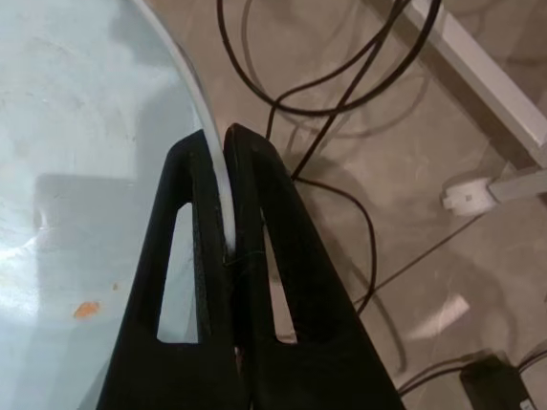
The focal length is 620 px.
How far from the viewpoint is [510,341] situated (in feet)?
2.311

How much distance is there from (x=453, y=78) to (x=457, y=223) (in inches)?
6.40

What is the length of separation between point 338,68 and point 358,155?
0.334 feet

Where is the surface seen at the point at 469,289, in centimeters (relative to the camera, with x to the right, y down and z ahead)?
(20.3, 8.8, 70.2)

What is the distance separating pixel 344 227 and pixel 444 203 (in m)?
0.107

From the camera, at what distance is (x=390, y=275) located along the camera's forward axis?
691mm

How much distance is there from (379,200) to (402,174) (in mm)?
39

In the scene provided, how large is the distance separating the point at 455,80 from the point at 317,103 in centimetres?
15.7

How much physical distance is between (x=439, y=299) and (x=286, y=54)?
1.028 ft

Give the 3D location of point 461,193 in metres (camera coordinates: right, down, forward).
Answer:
(0.188, -0.013, 0.673)

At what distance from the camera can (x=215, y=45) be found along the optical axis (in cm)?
69.4

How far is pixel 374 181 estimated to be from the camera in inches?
27.57

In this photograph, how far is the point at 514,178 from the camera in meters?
0.613

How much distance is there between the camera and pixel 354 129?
70.5cm

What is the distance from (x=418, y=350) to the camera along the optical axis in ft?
2.254

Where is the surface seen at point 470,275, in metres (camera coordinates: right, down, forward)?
(0.205, 0.074, 0.704)

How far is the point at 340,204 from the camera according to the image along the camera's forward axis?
0.693m

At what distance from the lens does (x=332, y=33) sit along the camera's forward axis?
715 mm
